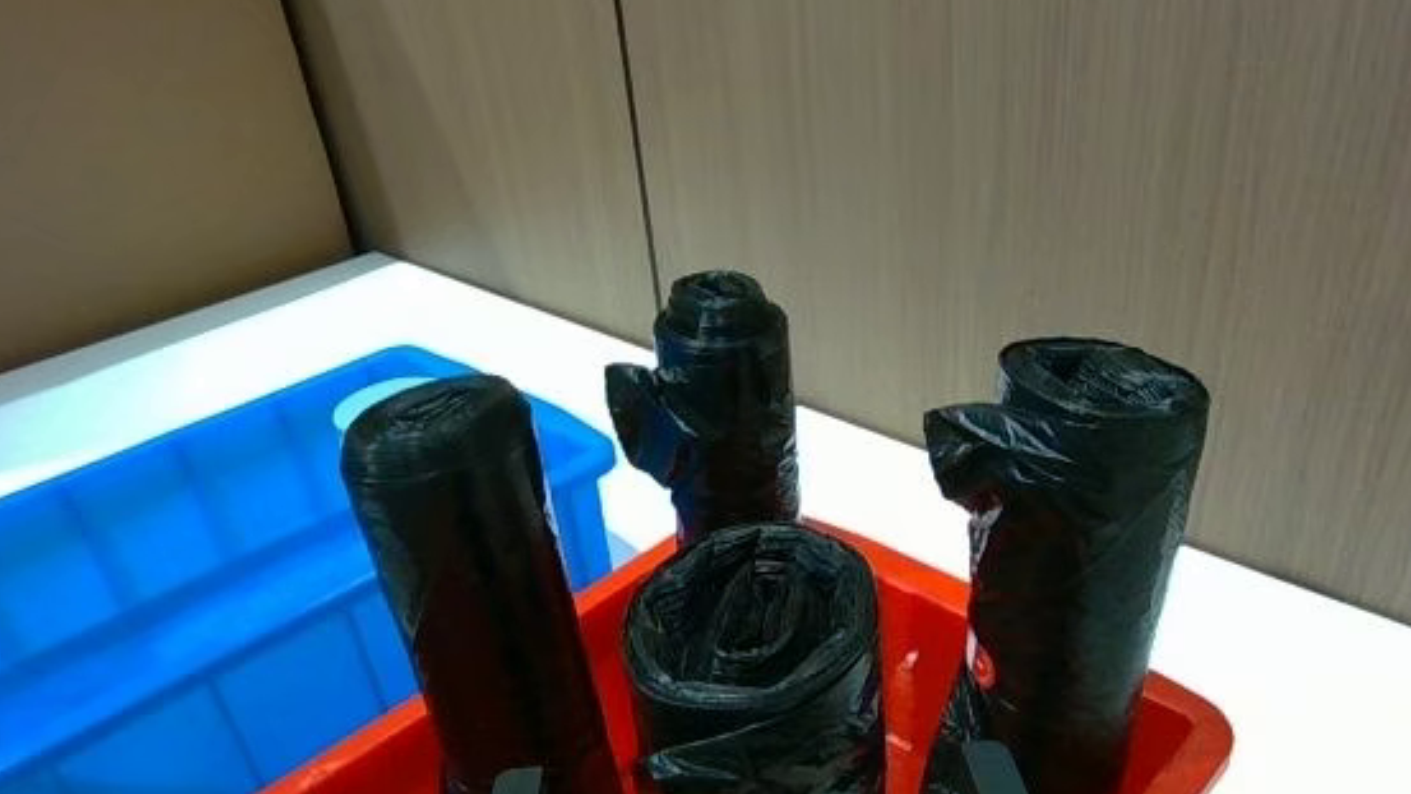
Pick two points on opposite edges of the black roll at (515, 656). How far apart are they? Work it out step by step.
Actual size ≈ 4.0 cm
Endpoints: (418, 680), (579, 641)
Apparent size = √((579 − 418)² + (680 − 641)²) = 166 px
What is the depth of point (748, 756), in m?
0.144
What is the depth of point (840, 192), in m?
0.489
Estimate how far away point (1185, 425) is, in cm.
19.8
